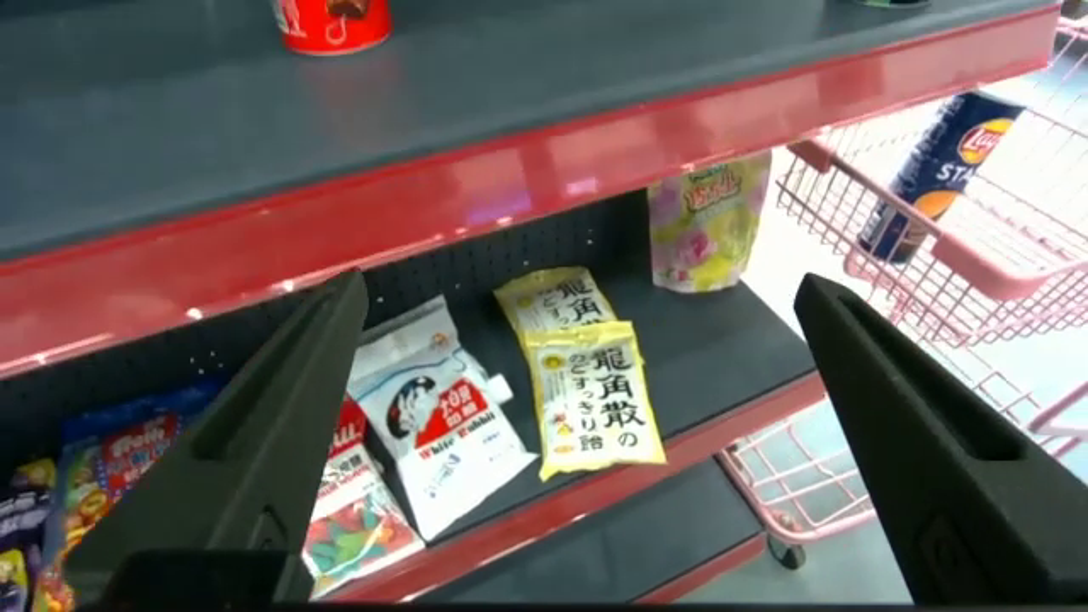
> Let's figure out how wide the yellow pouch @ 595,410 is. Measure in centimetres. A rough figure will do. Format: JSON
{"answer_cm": 12}
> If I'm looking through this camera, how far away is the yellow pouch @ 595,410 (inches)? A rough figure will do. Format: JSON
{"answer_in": 24}
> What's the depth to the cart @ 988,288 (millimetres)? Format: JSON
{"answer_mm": 498}
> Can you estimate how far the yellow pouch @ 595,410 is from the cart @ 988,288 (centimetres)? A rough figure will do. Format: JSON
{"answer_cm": 38}
